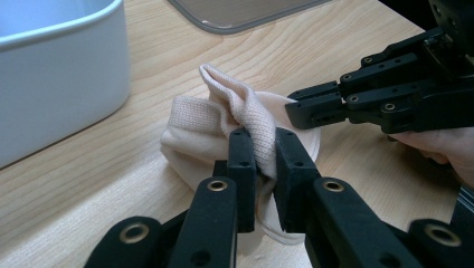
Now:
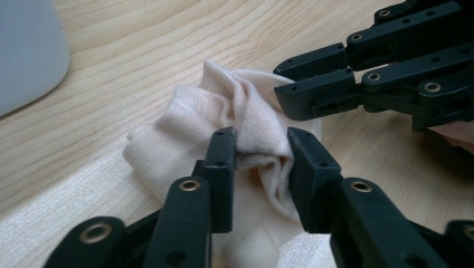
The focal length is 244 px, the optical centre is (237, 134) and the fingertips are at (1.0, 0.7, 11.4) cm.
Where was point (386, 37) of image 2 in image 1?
[367, 77]
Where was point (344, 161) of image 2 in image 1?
[339, 169]
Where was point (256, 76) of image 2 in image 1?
[268, 96]
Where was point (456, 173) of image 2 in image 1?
[432, 183]
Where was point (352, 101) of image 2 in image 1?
[340, 115]
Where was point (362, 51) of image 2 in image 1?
[352, 87]
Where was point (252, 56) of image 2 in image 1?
[264, 86]
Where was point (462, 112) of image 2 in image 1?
[411, 124]
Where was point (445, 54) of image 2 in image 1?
[401, 87]
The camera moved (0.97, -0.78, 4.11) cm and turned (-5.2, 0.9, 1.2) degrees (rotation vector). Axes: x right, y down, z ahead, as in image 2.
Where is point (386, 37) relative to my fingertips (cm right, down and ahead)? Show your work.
In image 1: (367, 77)
Lens distortion: small
With the camera's turn undone = (367, 77) rotated by (5.2, -0.9, -1.2) degrees = (364, 51)
Parallax in x = 364 - 386 = -22 px
Pixels from centre = 364 - 237 = 127 px
Depth = (focal length · move right - pixels from centre · move ahead) / parallax = (244 · 0.97 - 127 · 4.11) / (-22) = (236.68 - 521.97) / (-22) = -285.29 / (-22) = 13.0 cm
Right of the camera = (x - centre x) · depth / focal length = (386 - 237) · 13.0 / 244 = 7.9 cm
Down from the camera = (y - centre y) · depth / focal length = (37 - 134) · 13.0 / 244 = -5.2 cm
From the fingertips = (right, down, depth) - fingertips = (7.9, -5.2, 13.0) - (1.0, 0.7, 11.4) = (6.9, -5.9, 1.6) cm
Between the fingers? no
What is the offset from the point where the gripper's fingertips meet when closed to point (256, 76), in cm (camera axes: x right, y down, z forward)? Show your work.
In image 1: (268, 96)
Lens distortion: small
With the camera's turn undone = (268, 96) rotated by (5.2, -0.9, -1.2) degrees = (264, 72)
Parallax in x = 264 - 256 = 8 px, too small to triangulate
Depth ≈ 12.7 cm
Right of the camera = (x - centre x) · depth / focal length = (256 - 237) · 12.7 / 244 = 1.0 cm
Down from the camera = (y - centre y) · depth / focal length = (76 - 134) · 12.7 / 244 = -3.0 cm
From the fingertips = (right, down, depth) - fingertips = (1.0, -3.0, 12.7) - (1.0, 0.7, 11.4) = (0.0, -3.7, 1.3) cm
Between the fingers? no
